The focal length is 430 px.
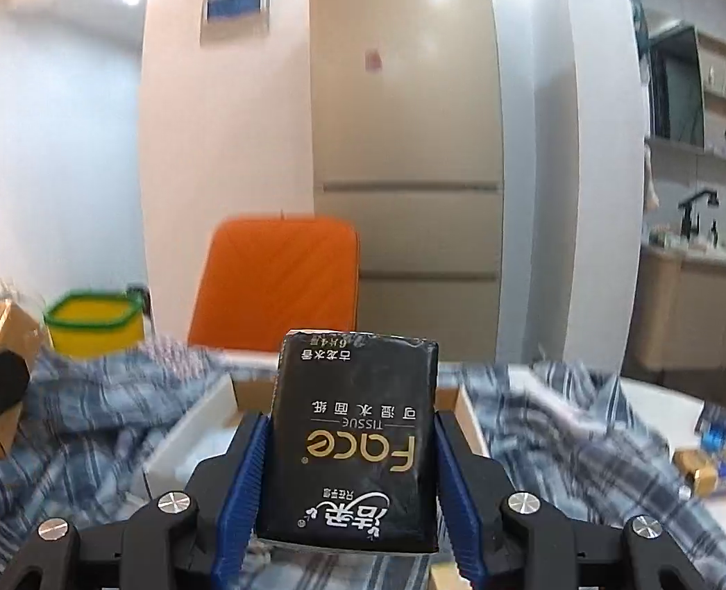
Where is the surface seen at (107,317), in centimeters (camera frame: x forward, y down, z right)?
(53.4, 3.0, -36.7)

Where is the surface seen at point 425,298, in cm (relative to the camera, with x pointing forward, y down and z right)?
(118.6, 1.0, 17.4)

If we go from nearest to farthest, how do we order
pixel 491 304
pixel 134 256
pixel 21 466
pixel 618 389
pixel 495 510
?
pixel 495 510, pixel 21 466, pixel 618 389, pixel 491 304, pixel 134 256

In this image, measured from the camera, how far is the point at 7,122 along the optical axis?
1.891 meters

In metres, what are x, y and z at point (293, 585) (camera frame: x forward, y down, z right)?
(0.219, 0.181, -0.042)

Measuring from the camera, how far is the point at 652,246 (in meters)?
1.168

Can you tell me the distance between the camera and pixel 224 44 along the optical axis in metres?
1.526

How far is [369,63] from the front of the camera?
3.420ft

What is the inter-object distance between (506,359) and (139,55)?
3.686 metres

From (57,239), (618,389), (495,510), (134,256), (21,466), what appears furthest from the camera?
(134,256)

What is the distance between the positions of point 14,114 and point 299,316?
9.128ft

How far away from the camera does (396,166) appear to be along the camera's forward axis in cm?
110.7

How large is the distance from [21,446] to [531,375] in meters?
0.579

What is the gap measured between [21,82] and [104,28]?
0.865 meters

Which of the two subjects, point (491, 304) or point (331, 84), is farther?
point (491, 304)

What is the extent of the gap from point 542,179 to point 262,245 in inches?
45.36

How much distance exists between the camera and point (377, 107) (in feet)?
3.517

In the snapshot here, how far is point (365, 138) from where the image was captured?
1.096 metres

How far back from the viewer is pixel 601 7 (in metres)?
0.965

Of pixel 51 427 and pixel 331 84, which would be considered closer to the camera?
pixel 51 427

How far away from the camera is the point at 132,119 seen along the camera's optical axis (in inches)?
118.29

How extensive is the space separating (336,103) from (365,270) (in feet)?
1.547
